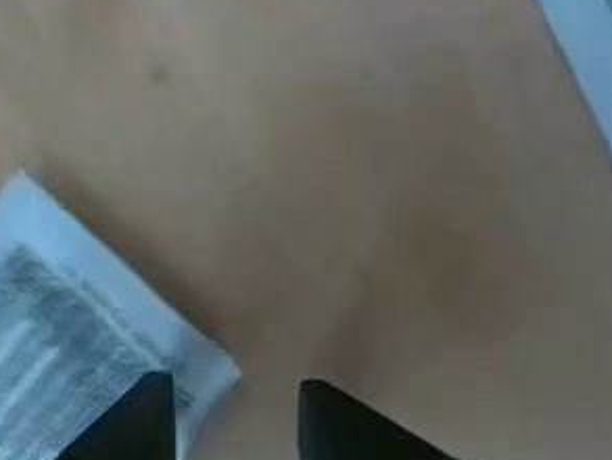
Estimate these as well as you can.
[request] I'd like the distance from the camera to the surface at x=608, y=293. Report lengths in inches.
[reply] 4.3
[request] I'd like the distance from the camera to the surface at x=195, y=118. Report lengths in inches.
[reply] 4.2
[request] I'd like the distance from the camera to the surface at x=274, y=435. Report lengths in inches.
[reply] 4.4
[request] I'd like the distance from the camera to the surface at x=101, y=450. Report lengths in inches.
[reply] 2.9
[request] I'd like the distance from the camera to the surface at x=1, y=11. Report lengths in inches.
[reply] 4.2
